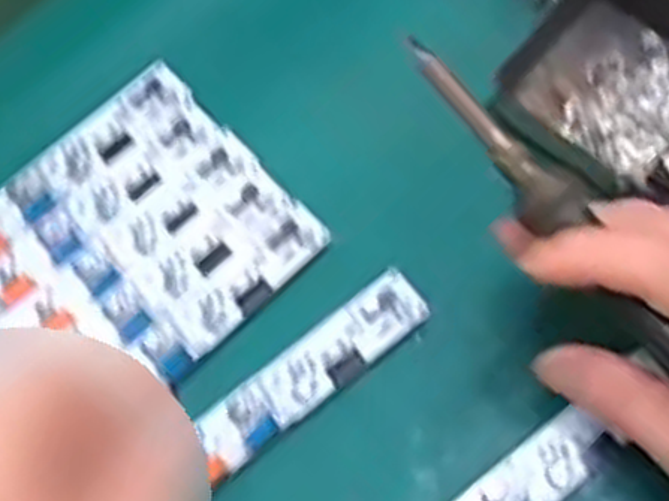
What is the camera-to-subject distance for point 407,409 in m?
0.413

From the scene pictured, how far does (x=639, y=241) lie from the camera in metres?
0.329

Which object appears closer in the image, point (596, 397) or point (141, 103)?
point (596, 397)

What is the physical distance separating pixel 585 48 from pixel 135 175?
0.191 metres

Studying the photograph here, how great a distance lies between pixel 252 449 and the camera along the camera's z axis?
1.332ft

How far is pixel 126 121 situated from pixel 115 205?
36 millimetres

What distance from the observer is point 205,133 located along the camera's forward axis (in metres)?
0.452

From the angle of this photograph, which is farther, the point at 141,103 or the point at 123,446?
the point at 141,103

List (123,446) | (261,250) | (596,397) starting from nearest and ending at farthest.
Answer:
(123,446)
(596,397)
(261,250)

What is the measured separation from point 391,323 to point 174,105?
128 mm

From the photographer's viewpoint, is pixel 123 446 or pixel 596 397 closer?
pixel 123 446

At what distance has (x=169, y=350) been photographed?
423 millimetres

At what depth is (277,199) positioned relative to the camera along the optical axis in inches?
17.25

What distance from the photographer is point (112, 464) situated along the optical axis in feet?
0.971

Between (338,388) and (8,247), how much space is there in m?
0.140

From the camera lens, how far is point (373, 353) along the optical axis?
1.358 feet

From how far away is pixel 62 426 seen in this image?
0.299 m

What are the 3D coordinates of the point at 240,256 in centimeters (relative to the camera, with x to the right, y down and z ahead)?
(-3.5, 0.2, 43.4)

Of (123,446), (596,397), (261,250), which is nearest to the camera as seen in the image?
(123,446)

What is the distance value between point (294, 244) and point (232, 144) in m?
0.049

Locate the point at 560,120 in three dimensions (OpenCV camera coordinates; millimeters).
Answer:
(92, -53, 446)

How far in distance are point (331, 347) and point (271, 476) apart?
0.163 ft

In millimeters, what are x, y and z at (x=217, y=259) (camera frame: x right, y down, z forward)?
(-44, 3, 437)
